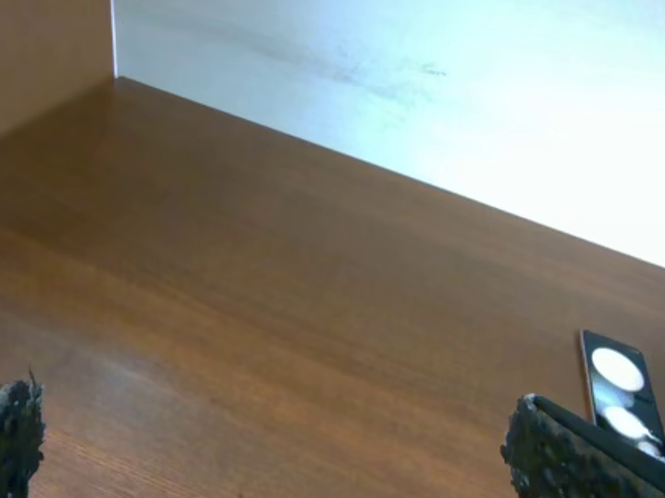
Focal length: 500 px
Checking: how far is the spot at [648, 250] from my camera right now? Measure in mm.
796 mm
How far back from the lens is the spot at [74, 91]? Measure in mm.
758 mm
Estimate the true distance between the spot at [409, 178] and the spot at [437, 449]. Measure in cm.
46.5 cm
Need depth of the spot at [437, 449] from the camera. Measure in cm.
45.9 cm
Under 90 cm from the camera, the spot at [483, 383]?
yep
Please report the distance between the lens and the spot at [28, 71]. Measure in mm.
654 mm
